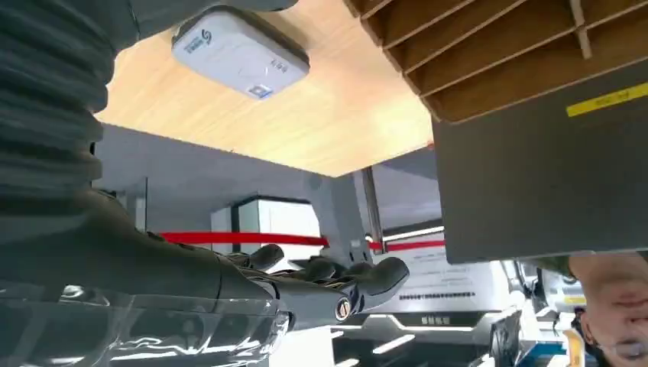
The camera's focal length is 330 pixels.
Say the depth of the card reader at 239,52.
31.9 cm
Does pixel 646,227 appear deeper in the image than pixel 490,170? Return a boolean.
False
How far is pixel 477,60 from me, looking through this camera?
22.5 cm
